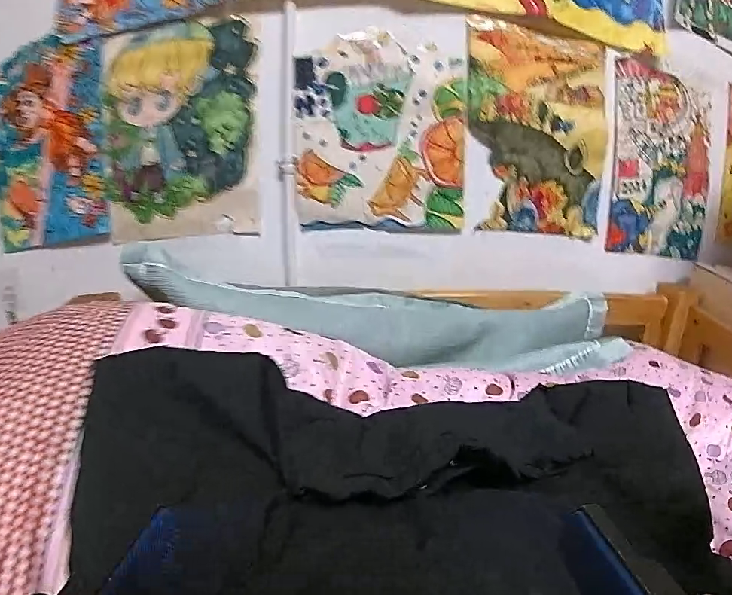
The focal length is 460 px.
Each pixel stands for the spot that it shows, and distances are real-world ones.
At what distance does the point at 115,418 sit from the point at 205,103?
1.790 feet

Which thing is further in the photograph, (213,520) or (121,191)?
(121,191)

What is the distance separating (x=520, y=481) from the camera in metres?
0.301

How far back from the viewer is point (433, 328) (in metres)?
0.643

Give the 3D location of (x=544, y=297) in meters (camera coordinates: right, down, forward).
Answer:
(0.293, -0.006, 0.730)

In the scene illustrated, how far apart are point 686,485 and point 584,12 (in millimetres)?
740

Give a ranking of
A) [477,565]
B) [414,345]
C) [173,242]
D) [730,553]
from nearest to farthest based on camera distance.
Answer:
[477,565] < [730,553] < [414,345] < [173,242]

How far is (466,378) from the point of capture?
48.4 centimetres

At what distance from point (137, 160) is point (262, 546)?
634 mm

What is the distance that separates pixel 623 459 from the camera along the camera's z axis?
33.0 centimetres

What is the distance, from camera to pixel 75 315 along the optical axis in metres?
0.378

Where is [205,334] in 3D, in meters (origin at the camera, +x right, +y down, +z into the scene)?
(-0.149, 0.031, 0.415)

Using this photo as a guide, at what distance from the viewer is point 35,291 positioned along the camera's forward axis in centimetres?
69.7

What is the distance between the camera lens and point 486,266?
0.768 metres

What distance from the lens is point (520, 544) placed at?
0.226m

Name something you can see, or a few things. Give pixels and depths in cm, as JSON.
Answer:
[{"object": "large black padded jacket", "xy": [379, 471], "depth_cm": 27.9}]

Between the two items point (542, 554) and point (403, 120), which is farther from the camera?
point (403, 120)

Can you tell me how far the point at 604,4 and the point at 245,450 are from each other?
0.870 metres
